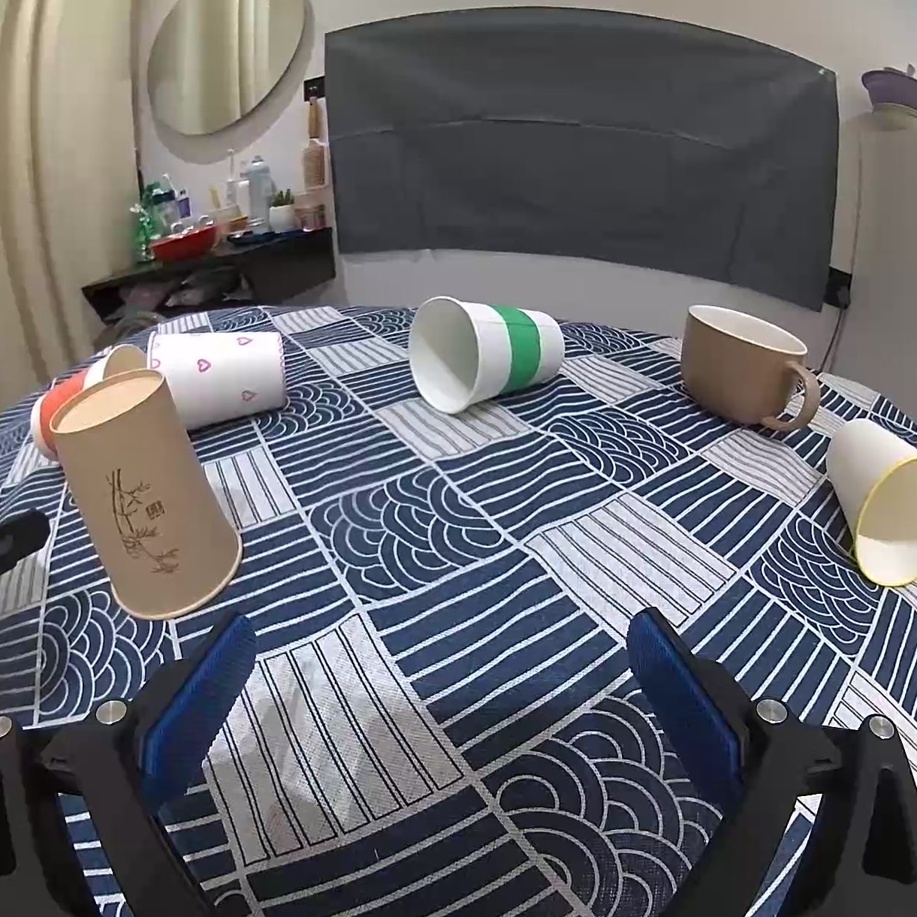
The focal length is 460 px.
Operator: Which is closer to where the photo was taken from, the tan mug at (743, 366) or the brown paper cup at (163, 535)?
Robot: the brown paper cup
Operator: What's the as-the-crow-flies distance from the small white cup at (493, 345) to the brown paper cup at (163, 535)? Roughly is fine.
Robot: roughly 201 mm
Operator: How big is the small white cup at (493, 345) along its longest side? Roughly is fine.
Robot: roughly 104 mm
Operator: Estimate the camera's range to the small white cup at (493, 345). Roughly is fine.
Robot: roughly 261 mm
